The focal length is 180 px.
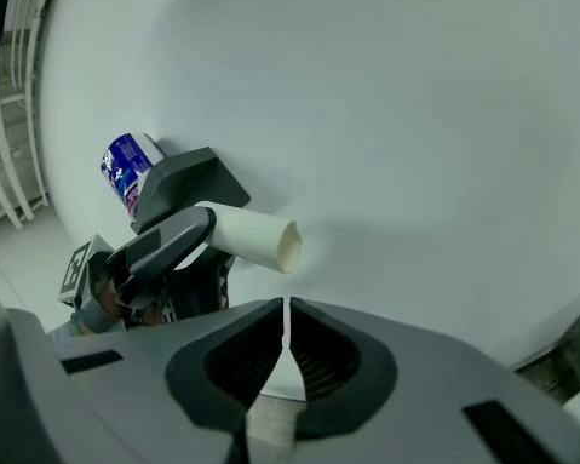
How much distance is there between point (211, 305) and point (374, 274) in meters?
0.22

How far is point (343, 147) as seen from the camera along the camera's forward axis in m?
0.18

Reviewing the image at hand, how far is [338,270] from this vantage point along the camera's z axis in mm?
270

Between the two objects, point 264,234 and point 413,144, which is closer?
point 264,234

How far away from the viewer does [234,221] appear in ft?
0.42

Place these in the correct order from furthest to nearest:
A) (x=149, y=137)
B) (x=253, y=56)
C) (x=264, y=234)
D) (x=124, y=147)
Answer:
(x=149, y=137), (x=124, y=147), (x=253, y=56), (x=264, y=234)

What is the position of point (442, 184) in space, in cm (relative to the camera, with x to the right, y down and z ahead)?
(16.8, -4.6, 16.3)

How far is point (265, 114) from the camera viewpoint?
0.18 metres

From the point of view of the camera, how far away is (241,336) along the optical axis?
0.07 metres

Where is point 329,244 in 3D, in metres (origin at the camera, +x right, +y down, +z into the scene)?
(0.054, 0.017, 0.248)

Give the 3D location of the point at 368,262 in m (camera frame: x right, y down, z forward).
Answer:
(0.109, 0.044, 0.246)

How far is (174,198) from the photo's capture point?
264 mm

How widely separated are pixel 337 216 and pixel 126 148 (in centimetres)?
29.8

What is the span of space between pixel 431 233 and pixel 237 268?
0.32m

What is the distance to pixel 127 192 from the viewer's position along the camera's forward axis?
0.19 m

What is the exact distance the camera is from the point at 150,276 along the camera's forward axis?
0.12 metres

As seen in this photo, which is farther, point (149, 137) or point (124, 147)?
point (149, 137)

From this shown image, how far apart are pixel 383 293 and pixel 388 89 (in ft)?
0.90

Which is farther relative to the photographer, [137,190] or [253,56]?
[137,190]

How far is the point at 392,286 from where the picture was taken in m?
0.26

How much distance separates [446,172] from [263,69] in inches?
8.97

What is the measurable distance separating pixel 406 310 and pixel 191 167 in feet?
1.28

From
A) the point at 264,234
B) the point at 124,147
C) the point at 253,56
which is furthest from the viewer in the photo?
the point at 124,147
